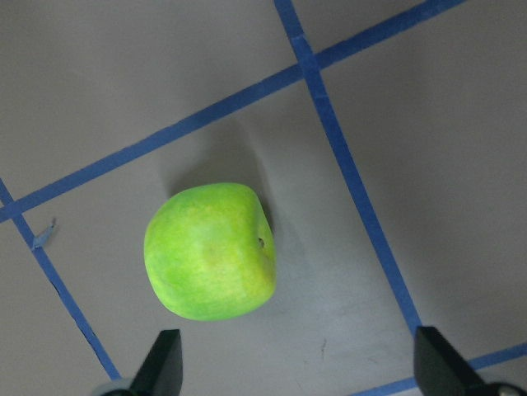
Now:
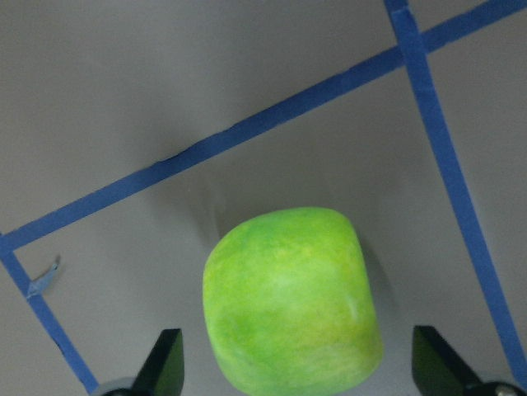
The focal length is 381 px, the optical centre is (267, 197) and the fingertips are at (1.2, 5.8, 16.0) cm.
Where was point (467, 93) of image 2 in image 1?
[354, 100]
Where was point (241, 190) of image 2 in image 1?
[189, 171]
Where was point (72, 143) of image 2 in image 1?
[62, 132]
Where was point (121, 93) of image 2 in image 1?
[97, 95]
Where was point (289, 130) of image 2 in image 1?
[222, 126]
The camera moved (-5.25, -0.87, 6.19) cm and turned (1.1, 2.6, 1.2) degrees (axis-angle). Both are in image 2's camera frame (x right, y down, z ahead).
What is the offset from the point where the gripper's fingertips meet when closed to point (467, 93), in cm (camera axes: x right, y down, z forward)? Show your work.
In image 1: (354, 100)
Lens distortion: small
Without the rotation = (354, 100) rotated by (-1.1, -2.6, -1.2) degrees = (334, 107)
Parallax in x = 334 - 467 = -133 px
Pixels from centre = 334 - 267 = 67 px
Depth = (focal length * move right - pixels from centre * move ahead) / parallax = (381 * (-5.25) - 67 * 6.19) / (-133) = (-2000.25 - 414.73) / (-133) = -2414.98 / (-133) = 18.2 cm
Right of the camera = (x - centre x) * depth / focal length = (467 - 267) * 18.2 / 381 = 9.6 cm
Down from the camera = (y - centre y) * depth / focal length = (93 - 197) * 18.2 / 381 = -5.0 cm
From the fingertips = (right, down, depth) - fingertips = (9.6, -5.0, 18.2) - (1.2, 5.8, 16.0) = (8.4, -10.8, 2.2) cm
Between the fingers? no
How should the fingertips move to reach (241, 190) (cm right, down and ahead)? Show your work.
In image 1: (189, 171)
Lens distortion: small
Without the rotation = (189, 171) rotated by (-1.1, -2.6, -1.2) degrees = (170, 180)
Parallax in x = 170 - 241 = -71 px
Pixels from centre = 170 - 267 = -97 px
Depth = (focal length * move right - pixels from centre * move ahead) / parallax = (381 * (-5.25) - (-97) * 6.19) / (-71) = (-2000.25 - (-600.43)) / (-71) = -1399.82 / (-71) = 19.7 cm
Right of the camera = (x - centre x) * depth / focal length = (241 - 267) * 19.7 / 381 = -1.3 cm
Down from the camera = (y - centre y) * depth / focal length = (190 - 197) * 19.7 / 381 = -0.4 cm
From the fingertips = (right, down, depth) - fingertips = (-1.3, -0.4, 19.7) - (1.2, 5.8, 16.0) = (-2.5, -6.2, 3.7) cm
Between the fingers? no
